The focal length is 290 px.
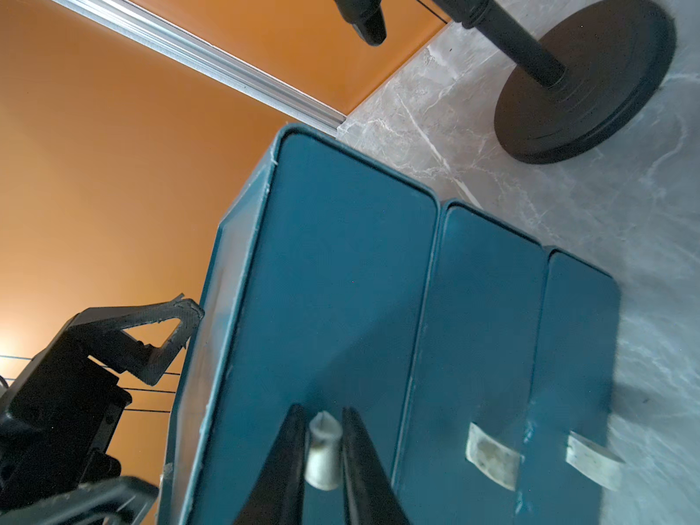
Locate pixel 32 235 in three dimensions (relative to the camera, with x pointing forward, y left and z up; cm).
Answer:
(46.1, 55.8, 4.4)

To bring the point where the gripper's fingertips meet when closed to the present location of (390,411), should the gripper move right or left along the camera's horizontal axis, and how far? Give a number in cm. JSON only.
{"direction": "right", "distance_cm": 2.3}

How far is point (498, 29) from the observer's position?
0.702 feet

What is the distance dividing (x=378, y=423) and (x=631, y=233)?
20.6 cm

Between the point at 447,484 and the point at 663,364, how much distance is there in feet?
0.479

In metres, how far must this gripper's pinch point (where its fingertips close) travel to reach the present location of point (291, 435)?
0.019

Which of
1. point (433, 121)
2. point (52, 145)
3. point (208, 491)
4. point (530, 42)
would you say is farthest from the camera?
point (52, 145)

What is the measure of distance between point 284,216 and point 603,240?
22.7 centimetres

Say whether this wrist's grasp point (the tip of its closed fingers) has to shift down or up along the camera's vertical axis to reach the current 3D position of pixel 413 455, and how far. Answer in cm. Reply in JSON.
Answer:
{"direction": "down", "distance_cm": 2.1}

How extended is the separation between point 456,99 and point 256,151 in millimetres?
455

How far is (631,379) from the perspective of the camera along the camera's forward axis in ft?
0.623

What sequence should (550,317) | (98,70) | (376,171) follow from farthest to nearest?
(98,70)
(550,317)
(376,171)

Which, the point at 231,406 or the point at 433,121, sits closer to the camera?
the point at 231,406

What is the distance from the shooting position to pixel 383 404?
0.113m

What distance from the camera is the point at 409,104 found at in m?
0.471

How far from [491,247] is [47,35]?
79.1 centimetres

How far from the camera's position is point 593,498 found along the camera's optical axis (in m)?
0.180

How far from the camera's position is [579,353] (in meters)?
0.175

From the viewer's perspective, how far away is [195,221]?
59.8 centimetres

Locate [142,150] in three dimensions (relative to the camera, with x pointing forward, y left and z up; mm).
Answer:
(549, 418, 210)

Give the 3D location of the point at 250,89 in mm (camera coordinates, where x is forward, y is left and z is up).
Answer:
(646, 229, 369)

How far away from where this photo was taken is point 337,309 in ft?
0.344

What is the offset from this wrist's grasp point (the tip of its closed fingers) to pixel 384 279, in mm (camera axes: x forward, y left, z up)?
(18, -21, 43)

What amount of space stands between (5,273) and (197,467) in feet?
2.132

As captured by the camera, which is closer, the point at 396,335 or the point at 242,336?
the point at 242,336

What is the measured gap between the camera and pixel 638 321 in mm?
193

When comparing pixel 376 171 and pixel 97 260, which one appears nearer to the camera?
pixel 376 171
